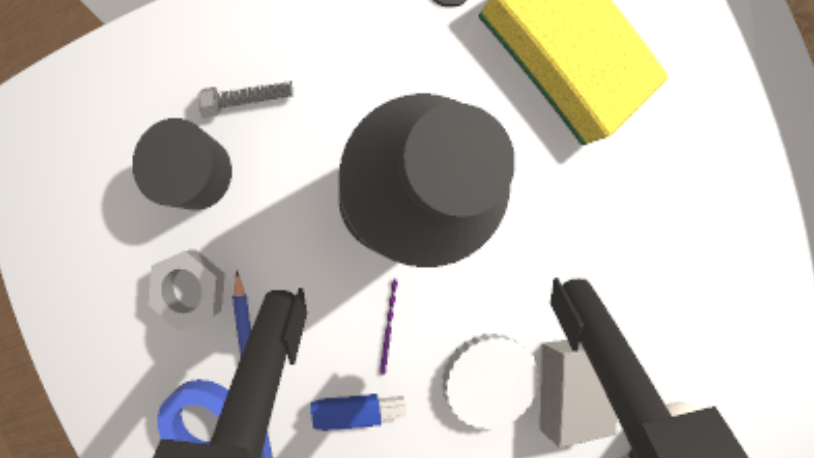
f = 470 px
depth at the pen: 24.4cm
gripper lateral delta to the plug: 3.8cm to the left
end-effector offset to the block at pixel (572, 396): 8.9cm to the right / 10.5cm down / 4.0cm forward
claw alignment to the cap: 4.1cm to the right / 10.1cm down
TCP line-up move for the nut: 14.1cm to the left / 4.4cm down
